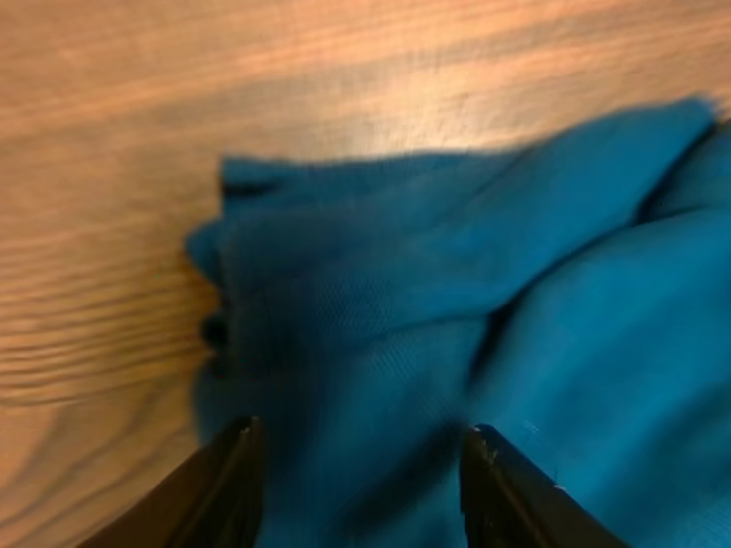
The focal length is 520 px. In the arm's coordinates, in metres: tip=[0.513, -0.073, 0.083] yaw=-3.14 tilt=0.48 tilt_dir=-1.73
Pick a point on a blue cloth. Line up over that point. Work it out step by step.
Blue cloth: at (595, 290)
Going straight down, the gripper lands at: (349, 390)
Error right in the image: about 0.071 m
Error up in the image: about 0.027 m
Image right, in the arm's axes = (cos(yaw), sin(yaw)) = (cos(-3.14), sin(-3.14)) = (-1.000, -0.002)
Image up, in the arm's axes = (-sin(yaw), cos(yaw)) = (0.002, -1.000)
Move = error right * image right + error up * image up = 0.071 * (-1.000, -0.002) + 0.027 * (0.002, -1.000) = (-0.071, -0.027) m
New position = tip + move = (0.513, -0.073) + (-0.071, -0.027) = (0.442, -0.100) m
Length of the move = sqrt((-0.071)^2 + (-0.027)^2) = 0.076 m
Lined up to begin with (within 0.02 m)? 0.076 >= 0.02, so no
